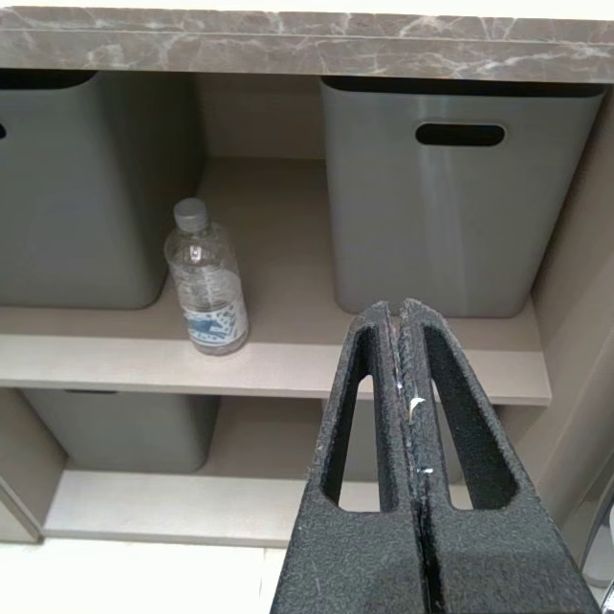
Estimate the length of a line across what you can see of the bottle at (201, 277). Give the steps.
True span ≈ 6.7 cm
Opposite edges: (176, 285), (237, 267)
Span in the image = √((237 − 176)² + (285 − 267)²) = 64 px
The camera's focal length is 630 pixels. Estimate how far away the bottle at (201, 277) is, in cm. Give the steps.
Depth = focal length × true span ÷ span in the image = 630 × 6.7 ÷ 64 = 66.0 cm
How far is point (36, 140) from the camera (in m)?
0.58
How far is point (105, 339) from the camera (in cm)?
75.3
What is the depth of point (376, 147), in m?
0.58
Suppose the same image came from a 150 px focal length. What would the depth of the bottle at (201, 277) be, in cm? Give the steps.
Depth = focal length × true span ÷ span in the image = 150 × 6.7 ÷ 64 = 15.7 cm
